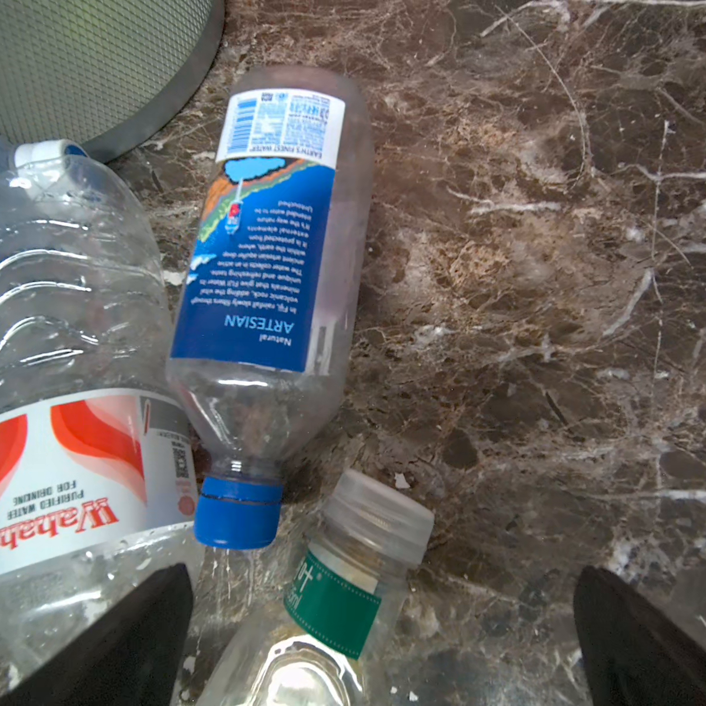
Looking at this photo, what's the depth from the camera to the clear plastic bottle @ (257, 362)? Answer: About 13.2 cm.
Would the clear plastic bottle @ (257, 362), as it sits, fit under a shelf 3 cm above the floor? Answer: No.
